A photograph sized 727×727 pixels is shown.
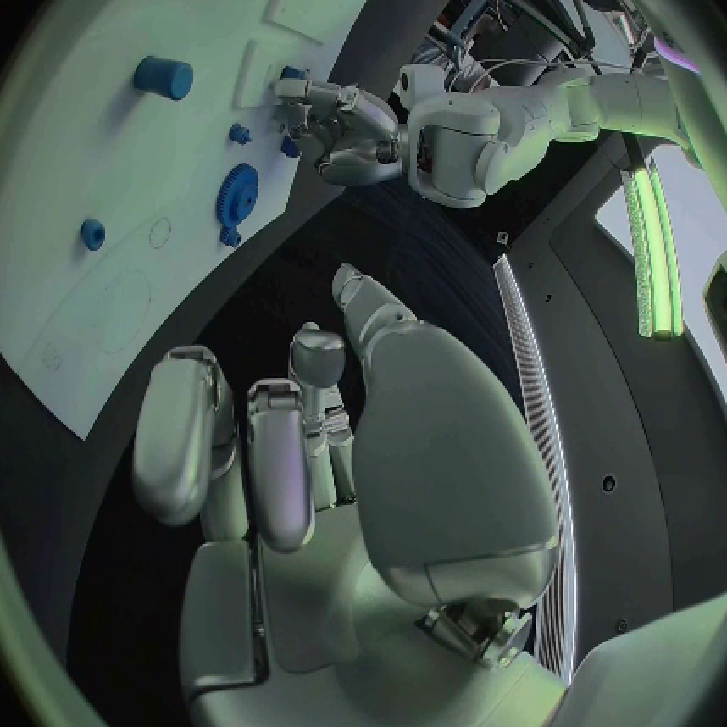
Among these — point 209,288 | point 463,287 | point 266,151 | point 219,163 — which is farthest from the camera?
point 463,287

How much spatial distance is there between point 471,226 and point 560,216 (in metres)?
1.070

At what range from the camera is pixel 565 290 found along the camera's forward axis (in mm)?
1481

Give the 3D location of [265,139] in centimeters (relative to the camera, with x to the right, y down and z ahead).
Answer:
(-11.4, -20.5, 20.1)

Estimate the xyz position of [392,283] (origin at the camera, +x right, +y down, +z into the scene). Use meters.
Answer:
(0.130, -0.291, 1.011)

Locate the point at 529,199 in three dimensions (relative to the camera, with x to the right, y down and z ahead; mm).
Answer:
(1985, -1615, 2040)

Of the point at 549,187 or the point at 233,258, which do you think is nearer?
the point at 233,258

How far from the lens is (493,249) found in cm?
246.1

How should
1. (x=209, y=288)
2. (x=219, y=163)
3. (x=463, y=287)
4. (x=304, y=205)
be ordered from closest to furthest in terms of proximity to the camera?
1. (x=219, y=163)
2. (x=209, y=288)
3. (x=304, y=205)
4. (x=463, y=287)

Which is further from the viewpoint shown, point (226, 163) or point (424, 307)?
point (424, 307)

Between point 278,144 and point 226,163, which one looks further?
point 278,144

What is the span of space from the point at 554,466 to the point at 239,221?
5.629 feet

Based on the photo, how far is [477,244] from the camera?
8.122 feet

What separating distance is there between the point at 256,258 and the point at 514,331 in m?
2.149

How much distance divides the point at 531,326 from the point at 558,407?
0.733 meters

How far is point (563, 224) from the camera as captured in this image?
5.542ft

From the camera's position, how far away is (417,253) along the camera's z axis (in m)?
1.338

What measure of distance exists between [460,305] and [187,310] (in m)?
1.440

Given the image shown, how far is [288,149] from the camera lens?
24.1 centimetres

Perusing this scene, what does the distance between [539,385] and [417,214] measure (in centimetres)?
146.4

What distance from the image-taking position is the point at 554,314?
1510 millimetres

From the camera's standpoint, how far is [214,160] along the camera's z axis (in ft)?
0.501

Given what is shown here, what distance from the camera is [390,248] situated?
1.159m
